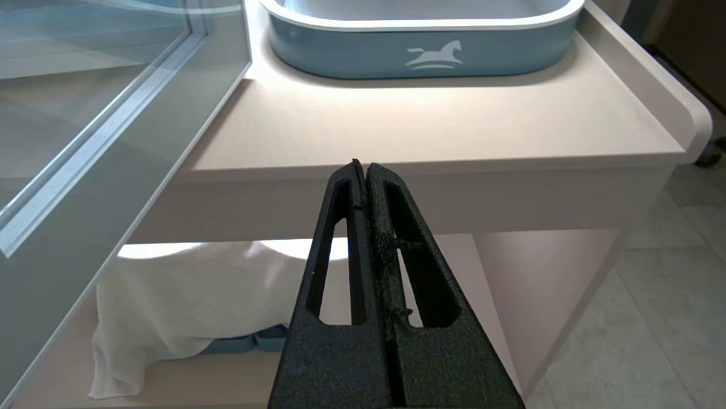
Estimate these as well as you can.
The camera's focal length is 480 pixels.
The blue-grey tray located at [427, 56] has a depth from the camera of 48.1 cm.
Going straight from the blue-grey tray located at [427, 56] to pixel [568, 244] covers 30.8 cm.
The estimated depth of the white cloth located at [182, 293] from the camera is 67.6 cm.
The additional distance from the camera to pixel [673, 211], beyond pixel [500, 182], is 118.1 cm.
From the viewpoint of this photo, pixel [671, 365] is 127.2 cm away.
From the lens, pixel [568, 244] is about 62.1 cm away.
From the viewpoint of this photo, pixel [581, 234] is 58.9 cm away.
